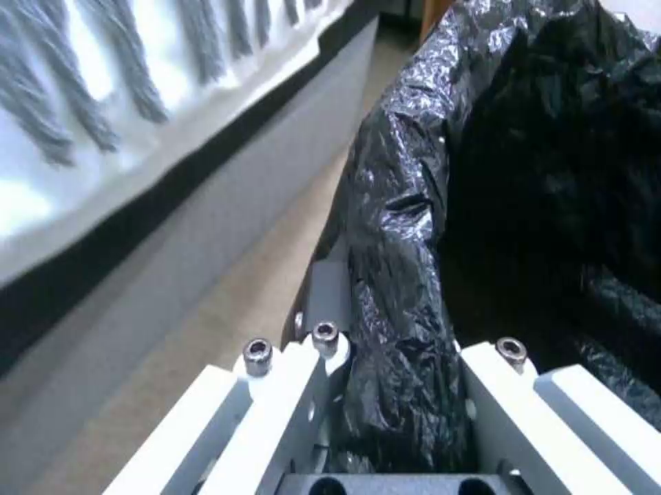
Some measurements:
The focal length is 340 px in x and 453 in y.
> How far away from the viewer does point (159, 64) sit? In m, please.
0.260
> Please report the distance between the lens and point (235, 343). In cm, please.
54.3
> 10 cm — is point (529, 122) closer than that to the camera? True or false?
false
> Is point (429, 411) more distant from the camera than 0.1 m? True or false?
false
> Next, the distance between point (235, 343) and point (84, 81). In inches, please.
15.0
